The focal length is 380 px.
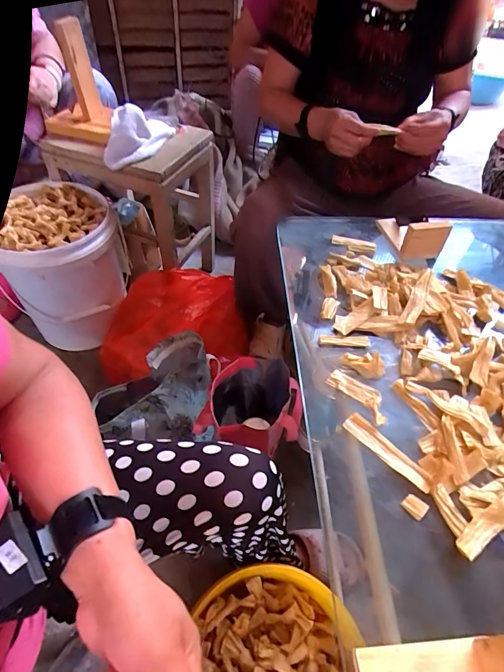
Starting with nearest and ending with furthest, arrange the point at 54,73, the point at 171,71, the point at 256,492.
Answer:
the point at 256,492 < the point at 54,73 < the point at 171,71

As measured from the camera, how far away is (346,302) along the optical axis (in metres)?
0.60

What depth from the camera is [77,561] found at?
0.28m

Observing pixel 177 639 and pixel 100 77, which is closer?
pixel 177 639

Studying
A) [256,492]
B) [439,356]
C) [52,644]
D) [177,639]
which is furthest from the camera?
[52,644]

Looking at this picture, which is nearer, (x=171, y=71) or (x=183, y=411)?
(x=183, y=411)

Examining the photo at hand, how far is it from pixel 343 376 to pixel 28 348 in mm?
371

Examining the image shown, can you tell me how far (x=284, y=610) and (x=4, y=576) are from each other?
17.48 inches

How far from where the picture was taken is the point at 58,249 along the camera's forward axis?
81.5cm

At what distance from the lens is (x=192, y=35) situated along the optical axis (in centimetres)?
160.7

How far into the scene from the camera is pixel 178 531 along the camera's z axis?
0.40 meters

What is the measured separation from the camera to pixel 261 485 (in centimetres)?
41.4

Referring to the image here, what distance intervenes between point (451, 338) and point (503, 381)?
8.9 centimetres

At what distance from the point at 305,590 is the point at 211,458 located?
33.5cm

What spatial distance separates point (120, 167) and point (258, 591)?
0.87 metres

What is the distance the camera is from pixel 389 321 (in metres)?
0.56

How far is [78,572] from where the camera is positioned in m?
0.27

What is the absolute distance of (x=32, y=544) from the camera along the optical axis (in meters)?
0.28

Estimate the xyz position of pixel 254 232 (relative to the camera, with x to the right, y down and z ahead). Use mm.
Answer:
(5, -204, 740)

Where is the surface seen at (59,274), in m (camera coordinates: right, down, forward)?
(-0.426, -0.137, 0.832)

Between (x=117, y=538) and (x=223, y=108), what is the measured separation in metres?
1.58

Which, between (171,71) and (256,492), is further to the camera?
(171,71)

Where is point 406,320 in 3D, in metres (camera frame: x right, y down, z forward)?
(0.228, -0.023, 0.557)
